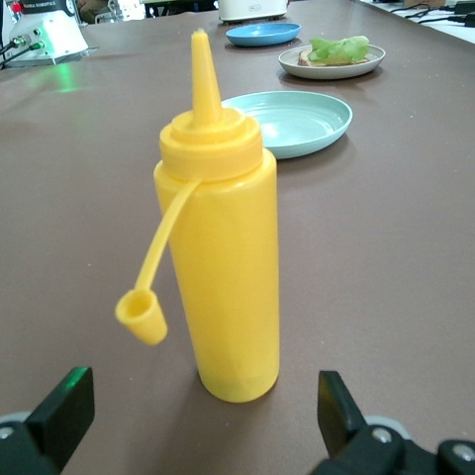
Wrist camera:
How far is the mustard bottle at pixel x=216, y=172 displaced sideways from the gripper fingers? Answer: 4 mm to the right
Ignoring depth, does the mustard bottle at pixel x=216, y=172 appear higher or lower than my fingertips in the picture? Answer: Higher
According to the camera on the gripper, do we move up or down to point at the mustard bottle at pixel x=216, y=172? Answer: Up
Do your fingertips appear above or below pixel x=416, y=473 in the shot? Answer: Above
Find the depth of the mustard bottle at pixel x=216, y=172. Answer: 126 mm
